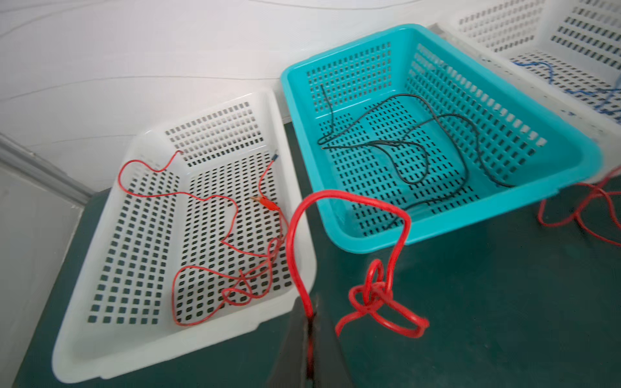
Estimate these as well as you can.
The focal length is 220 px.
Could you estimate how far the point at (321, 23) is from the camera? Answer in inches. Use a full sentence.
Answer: From the viewpoint of this photo, the point at (321, 23) is 14.9 inches away.
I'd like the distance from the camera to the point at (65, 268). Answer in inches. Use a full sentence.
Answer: The estimated depth of the point at (65, 268) from the camera is 15.8 inches.
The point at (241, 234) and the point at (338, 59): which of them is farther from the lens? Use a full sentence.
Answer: Between the point at (241, 234) and the point at (338, 59), the object deeper in the scene is the point at (338, 59).
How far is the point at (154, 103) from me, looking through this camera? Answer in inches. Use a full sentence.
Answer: The distance between the lens and the point at (154, 103) is 16.2 inches.
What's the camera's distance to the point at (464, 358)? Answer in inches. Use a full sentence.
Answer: The range from the camera to the point at (464, 358) is 8.6 inches.
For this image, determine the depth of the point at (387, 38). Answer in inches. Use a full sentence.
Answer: Measured from the camera, the point at (387, 38) is 15.6 inches away.
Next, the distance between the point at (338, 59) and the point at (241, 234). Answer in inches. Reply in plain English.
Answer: Straight-line distance, the point at (338, 59) to the point at (241, 234): 13.3 inches.
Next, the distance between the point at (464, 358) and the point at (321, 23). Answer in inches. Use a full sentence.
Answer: The distance of the point at (464, 358) from the point at (321, 23) is about 18.7 inches.
